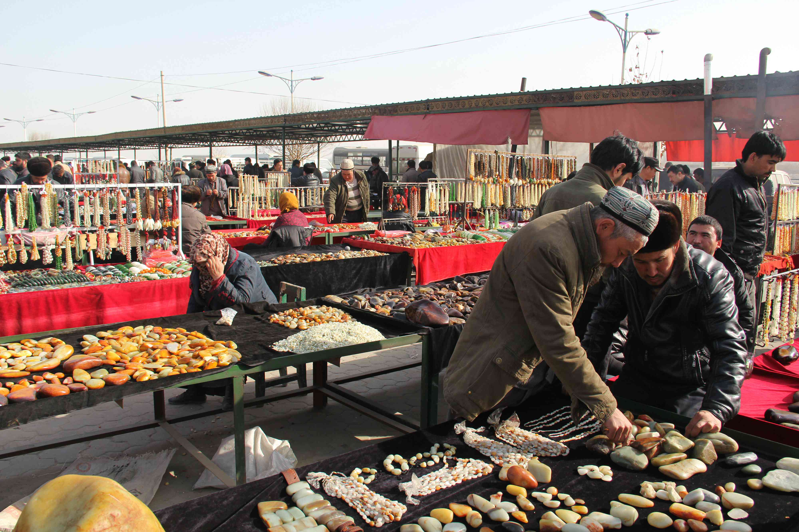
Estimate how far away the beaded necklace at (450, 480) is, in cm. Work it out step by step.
Endpoints: (406, 502), (492, 465)
Physical size ≈ 29.1 cm
Size in pixels = √((492 - 406)² + (502 - 465)²) = 94 px
Focal length ≈ 580 px
Depth = focal length × physical size / size in pixels = 580 × 29.1 / 94 = 179.6 cm
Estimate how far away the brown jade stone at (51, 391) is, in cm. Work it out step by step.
Endpoints: (37, 391), (69, 389)
Physical size ≈ 12.7 cm
Size in pixels = √((69 - 37)² + (391 - 389)²) = 32 px
Depth = focal length × physical size / size in pixels = 580 × 12.7 / 32 = 230.2 cm
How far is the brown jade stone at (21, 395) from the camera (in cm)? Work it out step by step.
Endpoints: (7, 396), (36, 392)
Physical size ≈ 11.3 cm
Size in pixels = √((36 - 7)² + (396 - 392)²) = 29 px
Depth = focal length × physical size / size in pixels = 580 × 11.3 / 29 = 226.0 cm
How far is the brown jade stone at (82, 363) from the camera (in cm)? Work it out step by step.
Endpoints: (62, 366), (102, 360)
Physical size ≈ 18.0 cm
Size in pixels = √((102 - 62)² + (366 - 360)²) = 40 px
Depth = focal length × physical size / size in pixels = 580 × 18.0 / 40 = 261.0 cm
